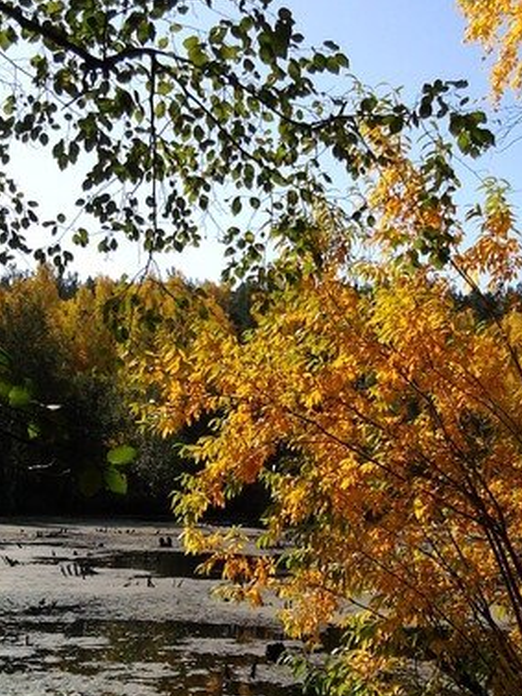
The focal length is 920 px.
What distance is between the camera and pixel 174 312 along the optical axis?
3608mm

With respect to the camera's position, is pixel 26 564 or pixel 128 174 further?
pixel 26 564

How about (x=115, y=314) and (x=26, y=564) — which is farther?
(x=26, y=564)

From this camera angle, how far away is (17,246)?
160 inches

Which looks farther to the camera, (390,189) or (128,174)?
(390,189)

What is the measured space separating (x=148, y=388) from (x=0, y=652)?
899 cm

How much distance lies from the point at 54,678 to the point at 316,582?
24.7 feet

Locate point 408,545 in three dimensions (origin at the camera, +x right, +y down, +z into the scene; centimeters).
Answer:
(79, 105, 482)

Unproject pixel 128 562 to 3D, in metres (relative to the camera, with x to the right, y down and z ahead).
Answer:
(-3.71, 5.98, 25.26)

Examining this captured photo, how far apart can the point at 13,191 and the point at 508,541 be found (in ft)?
9.43

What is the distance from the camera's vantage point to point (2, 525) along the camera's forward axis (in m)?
36.3

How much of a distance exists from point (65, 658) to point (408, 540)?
30.5ft

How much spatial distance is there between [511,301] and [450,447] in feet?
2.96

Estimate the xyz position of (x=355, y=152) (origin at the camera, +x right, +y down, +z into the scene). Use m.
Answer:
(0.35, -0.72, 3.47)

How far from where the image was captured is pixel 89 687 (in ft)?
35.9

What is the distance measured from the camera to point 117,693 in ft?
35.2

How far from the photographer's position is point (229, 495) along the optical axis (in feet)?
16.7

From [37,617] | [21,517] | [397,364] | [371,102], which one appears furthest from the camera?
[21,517]

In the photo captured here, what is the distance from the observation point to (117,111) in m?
3.31

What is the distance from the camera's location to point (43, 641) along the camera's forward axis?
13756 mm

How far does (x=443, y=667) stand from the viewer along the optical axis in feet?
16.0

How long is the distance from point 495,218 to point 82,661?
994cm

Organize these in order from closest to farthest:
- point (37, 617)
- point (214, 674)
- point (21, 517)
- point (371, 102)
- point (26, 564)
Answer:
point (371, 102), point (214, 674), point (37, 617), point (26, 564), point (21, 517)
